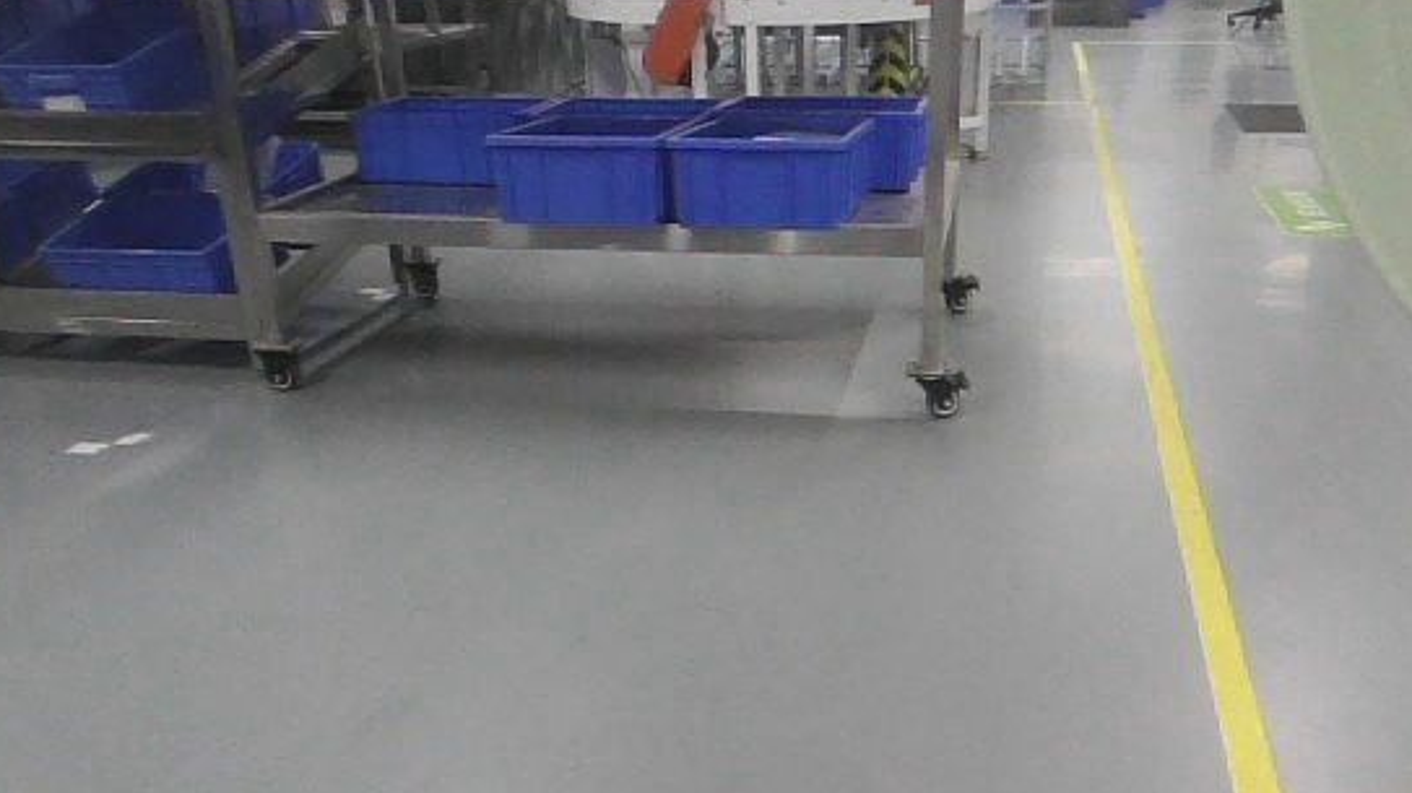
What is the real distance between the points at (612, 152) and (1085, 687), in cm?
141.4
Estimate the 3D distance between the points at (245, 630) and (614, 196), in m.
1.086
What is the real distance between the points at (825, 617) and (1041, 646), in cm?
32.8
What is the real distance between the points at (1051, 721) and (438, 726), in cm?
80.1
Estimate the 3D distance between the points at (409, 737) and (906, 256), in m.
1.354
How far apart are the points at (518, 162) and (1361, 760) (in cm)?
179.5
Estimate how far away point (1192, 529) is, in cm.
214.4
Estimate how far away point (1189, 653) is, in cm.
177.8
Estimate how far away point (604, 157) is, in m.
2.486
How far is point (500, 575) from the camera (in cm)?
207.3
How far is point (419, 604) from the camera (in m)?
1.929
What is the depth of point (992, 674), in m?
1.788
